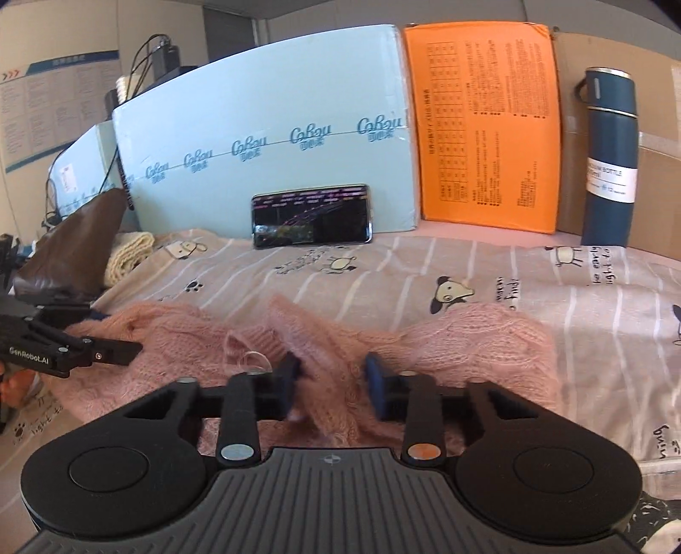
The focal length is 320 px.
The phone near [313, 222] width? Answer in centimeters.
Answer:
7.2
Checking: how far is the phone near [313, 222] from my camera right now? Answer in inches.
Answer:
15.6
